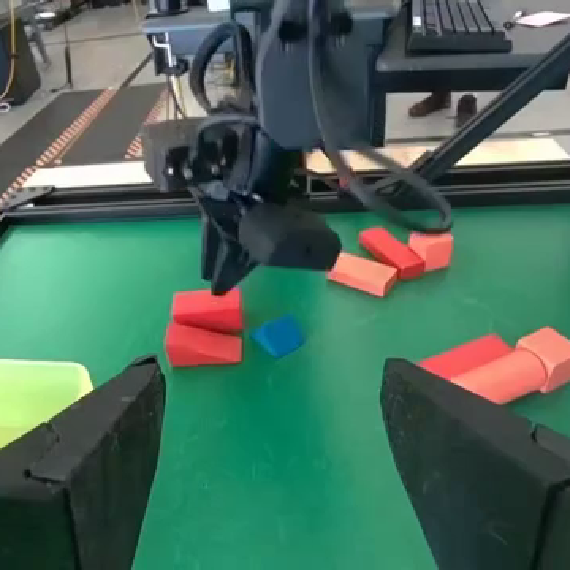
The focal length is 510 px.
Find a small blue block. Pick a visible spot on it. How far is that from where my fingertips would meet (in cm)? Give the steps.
Where the fingertips would meet: pixel (275, 379), depth ≈ 11.0 cm
Small blue block: pixel (274, 336), depth ≈ 44.0 cm
Forward = object depth - fingertip depth = 44.0 - 11.0 = 33.0 cm
Right of the fingertips ≈ 3.0 cm
Down from the fingertips ≈ 2.1 cm
Total distance = √(forward² + right² + down²) = √(33.0² + 3.0² + 2.1²) = 33.2 cm
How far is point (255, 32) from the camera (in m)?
0.301
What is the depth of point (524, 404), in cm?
36.4
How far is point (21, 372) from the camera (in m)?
0.363
